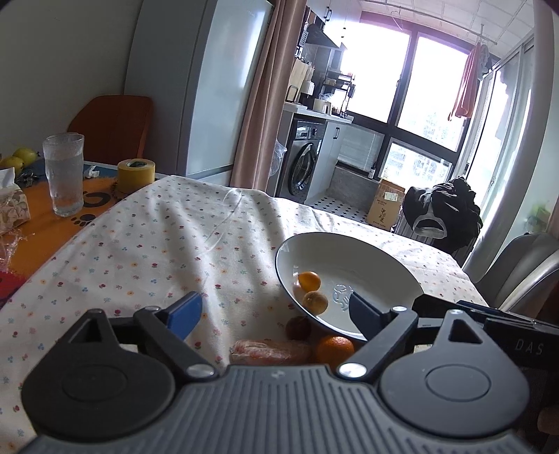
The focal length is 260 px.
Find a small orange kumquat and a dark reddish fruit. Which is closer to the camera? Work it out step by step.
Small orange kumquat: pixel (309, 281), depth ≈ 29.4 cm
Dark reddish fruit: pixel (298, 327), depth ≈ 24.6 cm
Compare the depths: 24.6 < 29.4
Answer: dark reddish fruit
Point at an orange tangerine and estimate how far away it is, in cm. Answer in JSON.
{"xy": [334, 349], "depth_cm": 20.5}
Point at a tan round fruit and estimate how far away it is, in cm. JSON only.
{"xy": [315, 302], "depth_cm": 27.0}
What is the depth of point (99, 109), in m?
0.85
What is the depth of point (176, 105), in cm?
86.1
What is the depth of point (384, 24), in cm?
190.6
